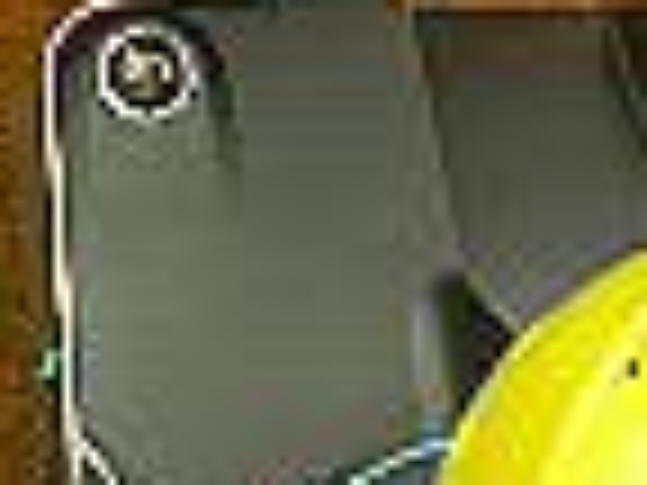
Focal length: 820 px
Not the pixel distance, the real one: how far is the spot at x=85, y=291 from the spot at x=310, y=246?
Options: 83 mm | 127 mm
127 mm
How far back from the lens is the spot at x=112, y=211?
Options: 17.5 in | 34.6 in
17.5 in
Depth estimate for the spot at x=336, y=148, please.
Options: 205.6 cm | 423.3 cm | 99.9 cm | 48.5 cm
48.5 cm
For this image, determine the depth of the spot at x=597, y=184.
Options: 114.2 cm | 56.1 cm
56.1 cm
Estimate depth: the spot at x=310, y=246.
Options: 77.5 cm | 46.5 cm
46.5 cm
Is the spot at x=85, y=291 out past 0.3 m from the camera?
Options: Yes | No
Yes
